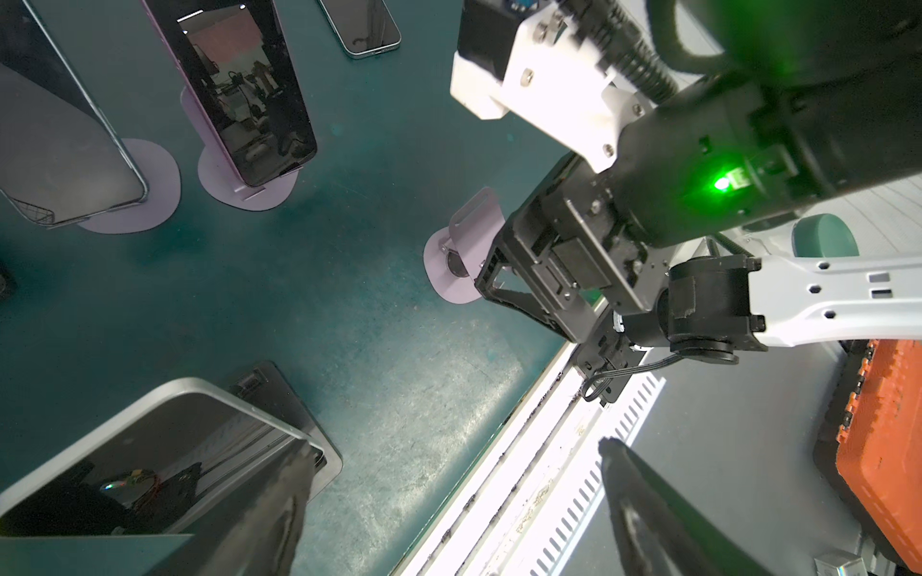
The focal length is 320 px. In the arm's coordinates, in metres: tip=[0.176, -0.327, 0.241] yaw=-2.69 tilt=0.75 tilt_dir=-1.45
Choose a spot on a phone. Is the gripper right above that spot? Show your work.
Phone: at (174, 438)
Going straight down, the gripper lands at: (380, 391)
Offset right in the picture ≈ -0.101 m
Offset up in the picture ≈ -0.003 m
Picture right, in the arm's axes = (cos(yaw), sin(yaw)) = (cos(-2.69), sin(-2.69)) = (-0.900, -0.436)
Picture up, in the arm's axes = (-sin(yaw), cos(yaw)) = (0.436, -0.900)
Move = offset right × picture right + offset up × picture up = -0.101 × (-0.900, -0.436) + (-0.003) × (0.436, -0.900) = (0.090, 0.047) m
Goal = tip + move = (0.176, -0.327) + (0.090, 0.047) = (0.266, -0.280) m
Length of the move = √(0.090² + 0.047²) = 0.102 m
Lined up (within 0.02 m)? 0.102 ≥ 0.02, so no
